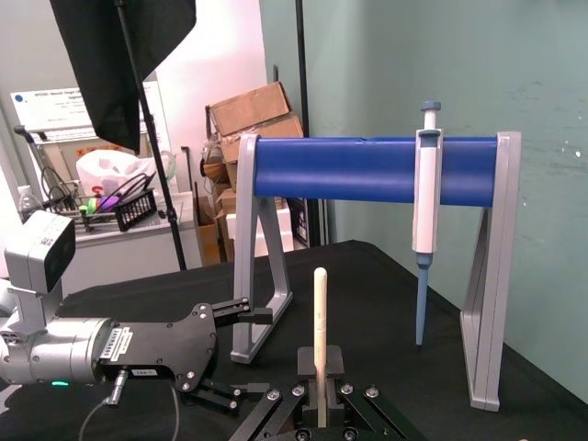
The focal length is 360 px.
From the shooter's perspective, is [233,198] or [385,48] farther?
[233,198]

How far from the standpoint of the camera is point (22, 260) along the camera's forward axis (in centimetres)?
22.2

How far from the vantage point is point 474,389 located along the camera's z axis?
37.7 centimetres

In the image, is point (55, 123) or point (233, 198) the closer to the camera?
point (233, 198)

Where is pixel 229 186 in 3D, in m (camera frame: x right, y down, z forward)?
(-0.406, -0.234, 2.150)

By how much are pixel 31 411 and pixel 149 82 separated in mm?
2380

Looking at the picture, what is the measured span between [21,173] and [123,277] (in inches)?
71.48

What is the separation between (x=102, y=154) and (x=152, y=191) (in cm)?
27.6

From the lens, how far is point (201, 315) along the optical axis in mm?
346

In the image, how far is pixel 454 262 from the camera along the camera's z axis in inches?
37.35

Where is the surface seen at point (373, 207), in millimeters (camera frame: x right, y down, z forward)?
(283, -72, 1351)

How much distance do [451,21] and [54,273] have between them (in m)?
0.924

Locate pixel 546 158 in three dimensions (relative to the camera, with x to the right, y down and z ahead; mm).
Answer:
(456, -125, 658)

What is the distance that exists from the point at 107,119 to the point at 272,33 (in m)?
1.584

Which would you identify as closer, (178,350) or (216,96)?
(178,350)

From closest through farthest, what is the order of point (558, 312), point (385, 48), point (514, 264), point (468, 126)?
point (558, 312) → point (514, 264) → point (468, 126) → point (385, 48)

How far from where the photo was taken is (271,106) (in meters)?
1.704

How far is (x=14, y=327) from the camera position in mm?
282

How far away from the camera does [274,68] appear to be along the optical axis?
2.315 m

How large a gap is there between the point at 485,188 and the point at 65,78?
2.736m

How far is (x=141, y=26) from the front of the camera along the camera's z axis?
1.008m

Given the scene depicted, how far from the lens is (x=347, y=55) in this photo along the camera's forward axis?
1.330 meters

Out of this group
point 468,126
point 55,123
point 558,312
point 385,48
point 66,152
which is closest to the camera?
point 558,312
